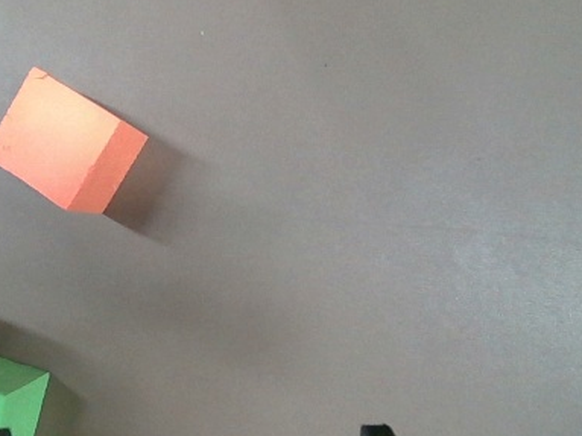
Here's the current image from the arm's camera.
Operator: Please say whether the orange block near 63,143 is too wide for gripper fingers that open to 0.04 meters. Return a boolean.
Robot: True
Operator: what sideways direction should the orange block near 63,143 move in to be centred in the image horizontally?
Robot: Right
